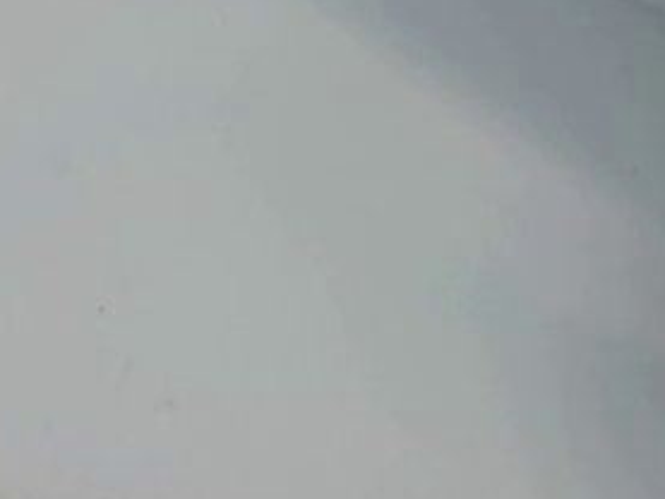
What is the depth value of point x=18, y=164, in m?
0.377 m
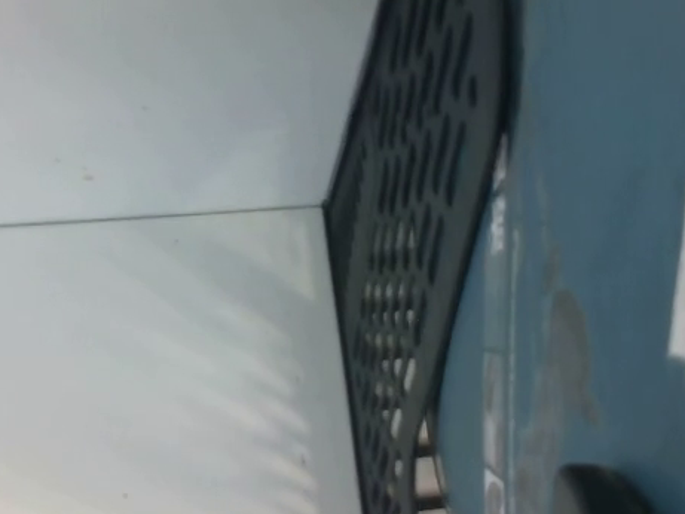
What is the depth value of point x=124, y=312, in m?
0.459 m
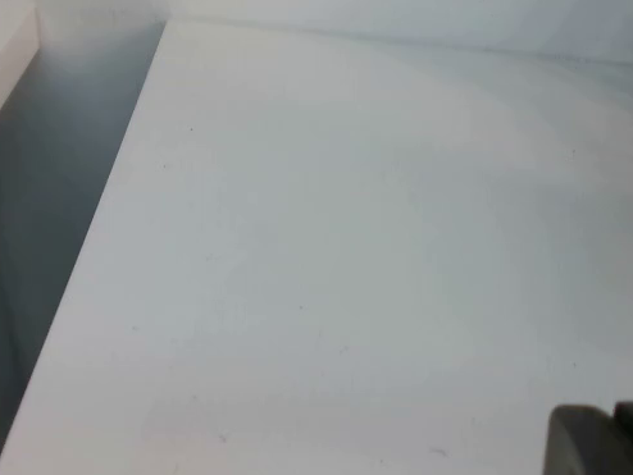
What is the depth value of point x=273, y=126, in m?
0.492 m
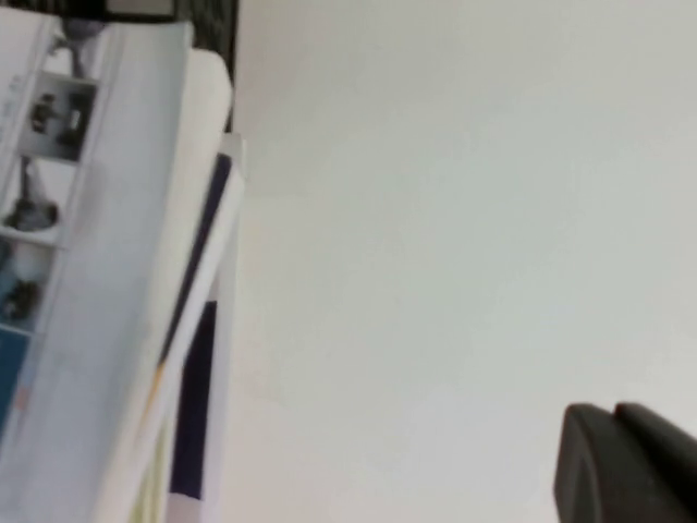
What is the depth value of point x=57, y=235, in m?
0.187 m
